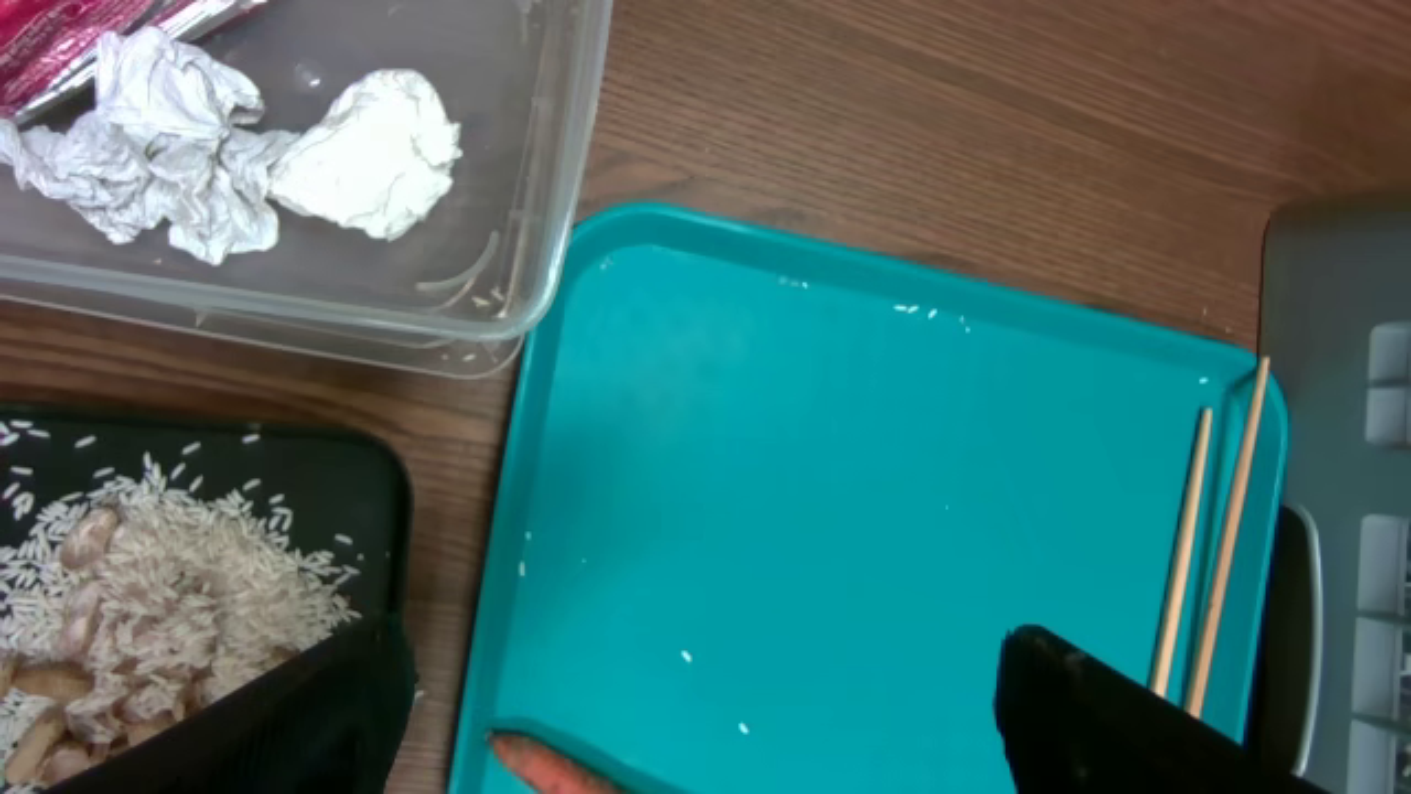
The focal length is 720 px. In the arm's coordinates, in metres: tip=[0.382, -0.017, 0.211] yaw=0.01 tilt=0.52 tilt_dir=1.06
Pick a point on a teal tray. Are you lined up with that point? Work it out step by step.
Teal tray: at (849, 451)
Spot straight below the gripper: (563, 474)
Offset right in the picture ≈ 0.132 m
Offset up in the picture ≈ 0.009 m
Picture right, in the arm's axes = (cos(yaw), sin(yaw)) = (cos(0.01), sin(0.01)) = (1.000, 0.010)
Picture up, in the arm's axes = (-sin(yaw), cos(yaw)) = (-0.010, 1.000)
Move = offset right · picture right + offset up · picture up = 0.132 · (1.000, 0.010) + 0.009 · (-0.010, 1.000) = (0.132, 0.010) m
Target = tip + move = (0.382, -0.017) + (0.132, 0.010) = (0.514, -0.007) m
Length of the move = √(0.132² + 0.010²) = 0.132 m
Lined up (within 0.02 m)? 0.132 ≥ 0.02, so no
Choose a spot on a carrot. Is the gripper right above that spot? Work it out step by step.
Carrot: at (516, 750)
Spot straight below the gripper: (563, 474)
Offset right in the picture ≈ -0.019 m
Offset up in the picture ≈ -0.113 m
Picture right, in the arm's axes = (cos(yaw), sin(yaw)) = (cos(0.01), sin(0.01)) = (1.000, 0.010)
Picture up, in the arm's axes = (-sin(yaw), cos(yaw)) = (-0.010, 1.000)
Move = offset right · picture right + offset up · picture up = -0.019 · (1.000, 0.010) + (-0.113) · (-0.010, 1.000) = (-0.018, -0.113) m
Target = tip + move = (0.382, -0.017) + (-0.018, -0.113) = (0.364, -0.130) m
Length of the move = √((-0.018)² + (-0.113)²) = 0.114 m
Lined up (within 0.02 m)? 0.114 ≥ 0.02, so no
